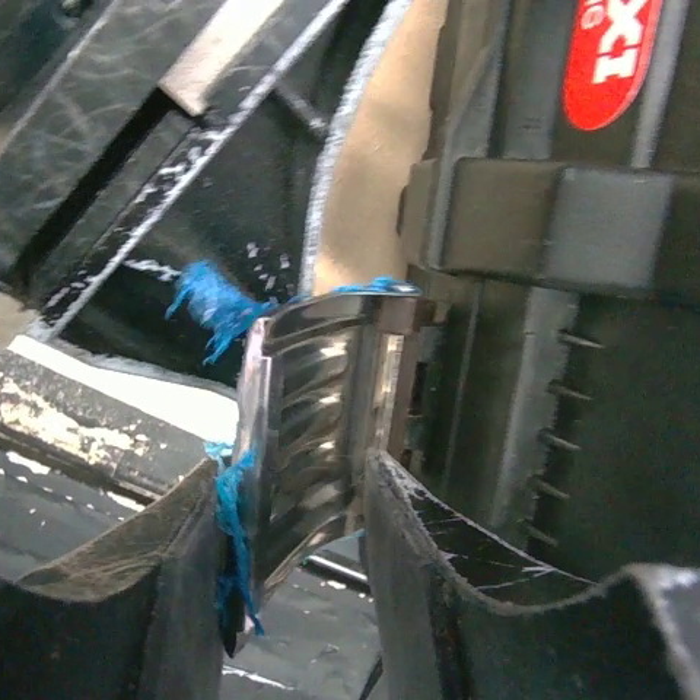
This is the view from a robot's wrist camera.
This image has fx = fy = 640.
After going 0.02 meters forward, am I still short of the ribbed latch at (315, 401)? Answer yes or no.
Answer: no
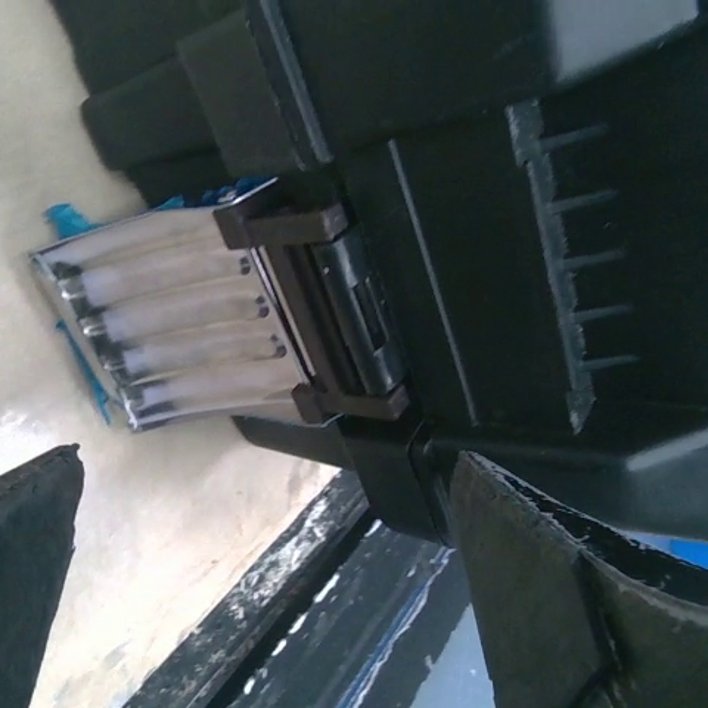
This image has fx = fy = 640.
After going 0.095 meters forward, am I still short of the ribbed latch at (176, 332)? Answer yes or no.
Answer: no
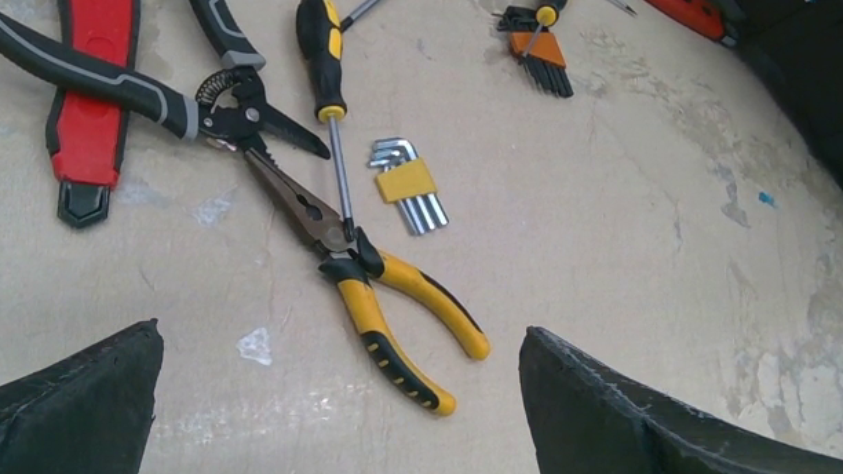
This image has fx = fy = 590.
After going 0.15 meters forward, am I still short of the yellow-handled pliers at (364, 313)? Answer yes or no.
Answer: no
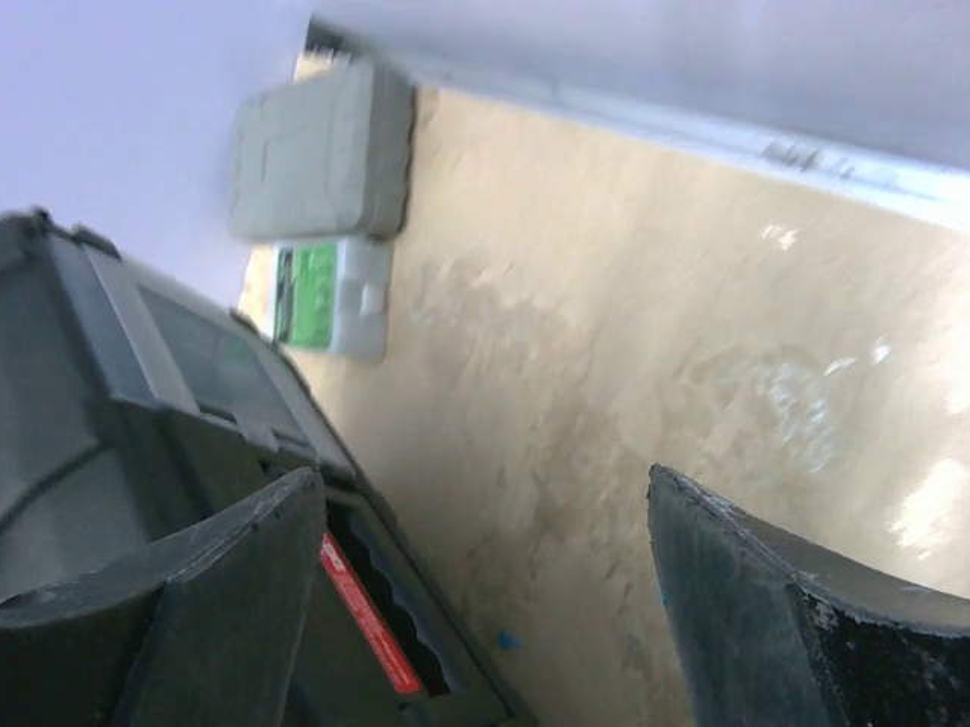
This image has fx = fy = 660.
After going 0.1 meters forward, am I still short of the green label at (312, 296)? Answer yes or no.
Answer: yes
